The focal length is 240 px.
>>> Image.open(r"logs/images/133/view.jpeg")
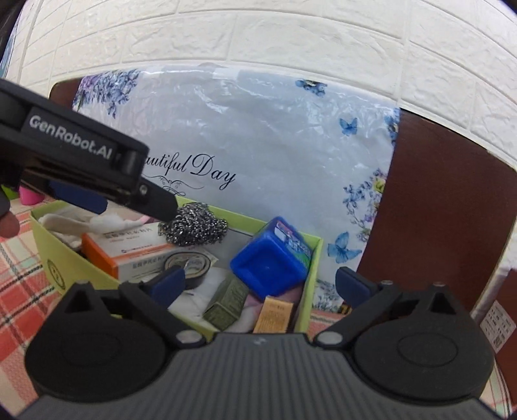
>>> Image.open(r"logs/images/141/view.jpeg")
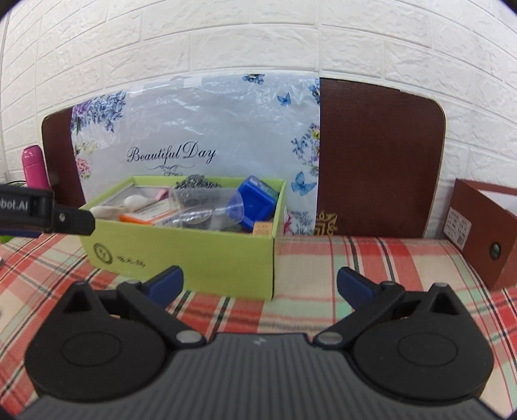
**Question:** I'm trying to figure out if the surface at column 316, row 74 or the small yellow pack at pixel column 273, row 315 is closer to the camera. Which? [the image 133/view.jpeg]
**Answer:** The small yellow pack at pixel column 273, row 315

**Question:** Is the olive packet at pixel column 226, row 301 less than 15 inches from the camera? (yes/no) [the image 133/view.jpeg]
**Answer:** Yes

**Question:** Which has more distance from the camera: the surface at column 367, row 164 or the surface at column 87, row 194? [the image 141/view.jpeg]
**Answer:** The surface at column 87, row 194

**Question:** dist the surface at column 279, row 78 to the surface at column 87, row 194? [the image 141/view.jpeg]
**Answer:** 17.9 inches

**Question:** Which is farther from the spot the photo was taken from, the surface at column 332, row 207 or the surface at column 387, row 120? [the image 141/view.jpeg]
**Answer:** The surface at column 332, row 207

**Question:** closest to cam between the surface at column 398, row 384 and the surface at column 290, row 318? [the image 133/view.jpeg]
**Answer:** The surface at column 398, row 384

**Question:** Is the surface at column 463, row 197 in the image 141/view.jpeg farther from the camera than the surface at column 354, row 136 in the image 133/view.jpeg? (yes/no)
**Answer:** Yes

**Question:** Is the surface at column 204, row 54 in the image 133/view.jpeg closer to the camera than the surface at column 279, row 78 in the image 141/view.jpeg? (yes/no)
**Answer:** Yes

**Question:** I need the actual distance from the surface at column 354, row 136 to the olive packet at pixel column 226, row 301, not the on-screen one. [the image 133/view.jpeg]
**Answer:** 7.4 inches

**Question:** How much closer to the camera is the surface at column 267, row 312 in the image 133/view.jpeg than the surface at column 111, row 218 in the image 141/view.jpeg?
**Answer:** 3.5 inches

